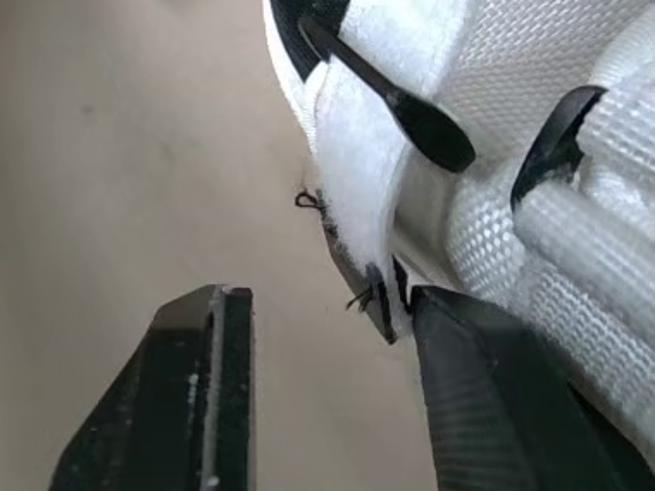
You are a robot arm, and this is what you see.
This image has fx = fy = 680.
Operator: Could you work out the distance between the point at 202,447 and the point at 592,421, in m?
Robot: Roughly 0.040 metres.
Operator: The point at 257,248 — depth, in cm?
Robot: Roughly 14.3 centimetres.
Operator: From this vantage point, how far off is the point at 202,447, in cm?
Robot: Roughly 6.2 centimetres.
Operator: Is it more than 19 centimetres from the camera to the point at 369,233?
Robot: No.
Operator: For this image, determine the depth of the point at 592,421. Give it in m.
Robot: Roughly 0.072 metres.
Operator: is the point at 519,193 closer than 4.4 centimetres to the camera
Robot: No.
